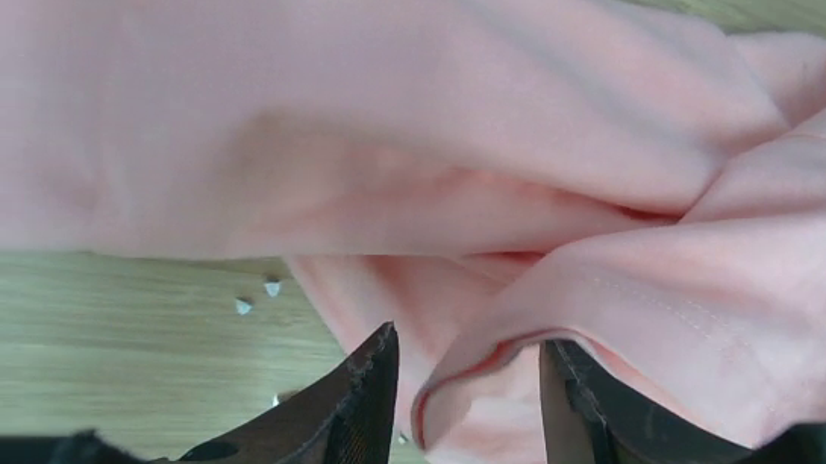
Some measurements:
Query: How far in front of the tool tip does the cloth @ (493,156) sit along the gripper's axis, ignoring sideways offset?
a. 8 cm b. 3 cm c. 5 cm d. 2 cm
Result: c
